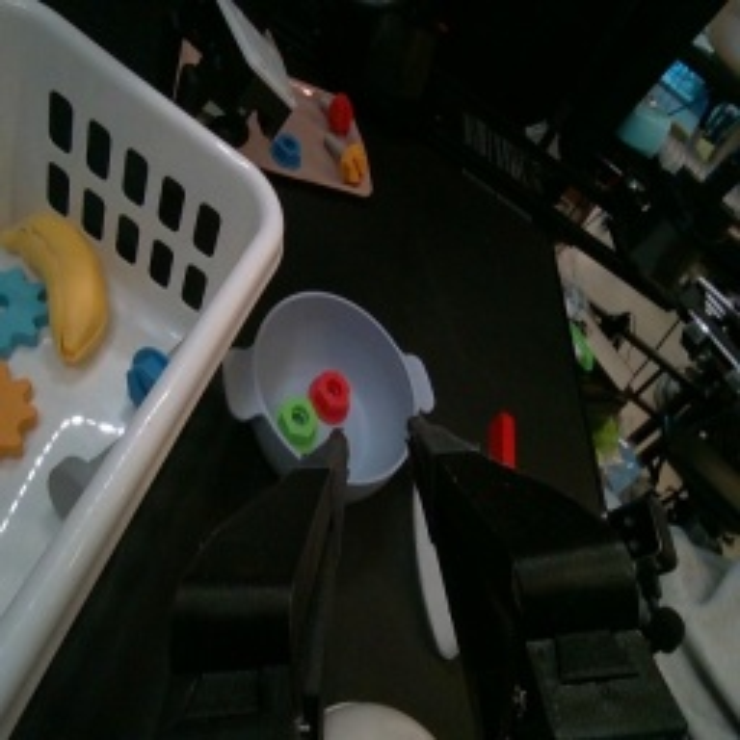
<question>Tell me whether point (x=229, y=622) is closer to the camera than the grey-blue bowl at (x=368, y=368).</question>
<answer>yes</answer>
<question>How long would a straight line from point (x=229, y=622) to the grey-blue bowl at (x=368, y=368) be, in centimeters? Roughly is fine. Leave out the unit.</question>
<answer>31</answer>
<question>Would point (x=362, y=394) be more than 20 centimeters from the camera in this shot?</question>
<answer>yes</answer>
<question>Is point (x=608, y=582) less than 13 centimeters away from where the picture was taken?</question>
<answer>yes</answer>
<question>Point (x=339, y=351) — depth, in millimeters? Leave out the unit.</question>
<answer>371</answer>
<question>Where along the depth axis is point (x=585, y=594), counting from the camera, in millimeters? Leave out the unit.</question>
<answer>61</answer>
